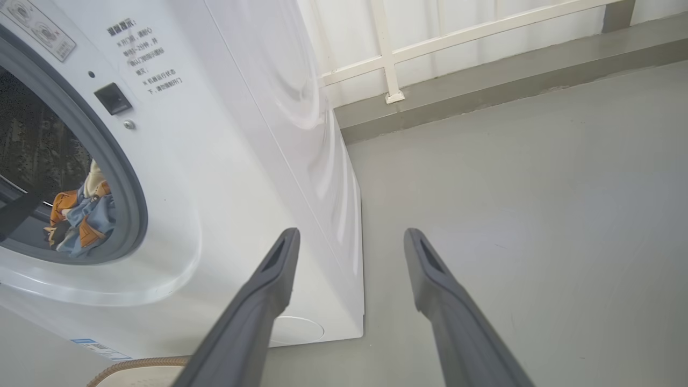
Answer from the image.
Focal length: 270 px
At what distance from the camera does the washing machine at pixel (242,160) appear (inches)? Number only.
9.0
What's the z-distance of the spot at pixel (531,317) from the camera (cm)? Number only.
39.8
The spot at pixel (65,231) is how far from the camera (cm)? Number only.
34.3
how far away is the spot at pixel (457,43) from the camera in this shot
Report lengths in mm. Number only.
913
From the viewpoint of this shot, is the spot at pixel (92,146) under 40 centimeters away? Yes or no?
Yes
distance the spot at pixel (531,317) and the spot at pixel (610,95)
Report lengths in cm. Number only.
76.6
